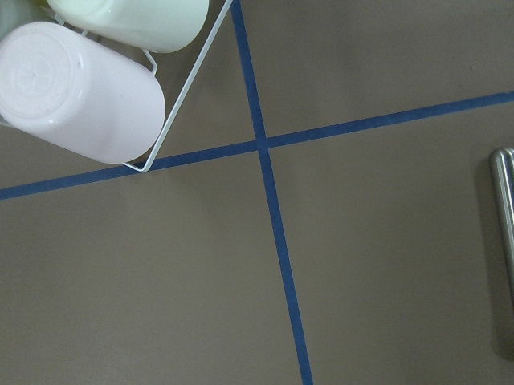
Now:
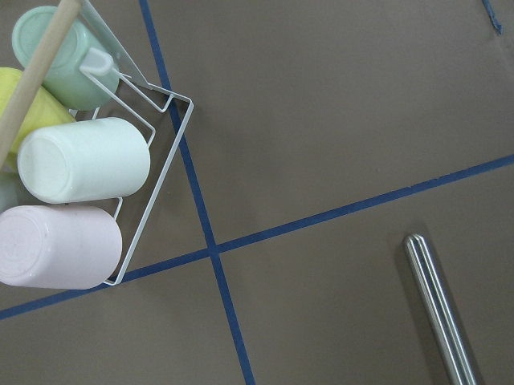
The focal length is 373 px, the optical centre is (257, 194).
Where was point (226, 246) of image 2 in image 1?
[279, 140]
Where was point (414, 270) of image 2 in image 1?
[498, 191]
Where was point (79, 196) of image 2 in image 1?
[119, 25]
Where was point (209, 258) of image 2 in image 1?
[256, 152]
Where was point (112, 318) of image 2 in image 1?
[136, 209]
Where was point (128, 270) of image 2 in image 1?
[158, 156]
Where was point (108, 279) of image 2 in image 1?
[134, 164]
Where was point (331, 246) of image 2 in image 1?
[403, 153]
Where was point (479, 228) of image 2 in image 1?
out of view
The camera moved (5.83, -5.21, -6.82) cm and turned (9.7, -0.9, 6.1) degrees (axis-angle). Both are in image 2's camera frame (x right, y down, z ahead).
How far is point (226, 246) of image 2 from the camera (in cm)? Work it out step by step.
Match in image 1: (279, 140)
Lens distortion: small
Without the rotation = (279, 140) rotated by (-9.7, 0.9, -6.1) degrees = (282, 201)
Parallax in x = 282 - 226 = 56 px
Pixels from centre = 282 - 257 = 25 px
Depth = (focal length * move right - pixels from centre * move ahead) / parallax = (373 * 5.83 - 25 * (-6.82)) / 56 = (2174.59 - (-170.5)) / 56 = 2345.09 / 56 = 41.9 cm
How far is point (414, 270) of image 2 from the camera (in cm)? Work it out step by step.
Match in image 1: (498, 191)
Lens distortion: small
Without the rotation = (498, 191) rotated by (-9.7, 0.9, -6.1) degrees = (510, 228)
Parallax in x = 510 - 414 = 96 px
Pixels from centre = 510 - 257 = 253 px
Depth = (focal length * move right - pixels from centre * move ahead) / parallax = (373 * 5.83 - 253 * (-6.82)) / 96 = (2174.59 - (-1725.46)) / 96 = 3900.05 / 96 = 40.6 cm
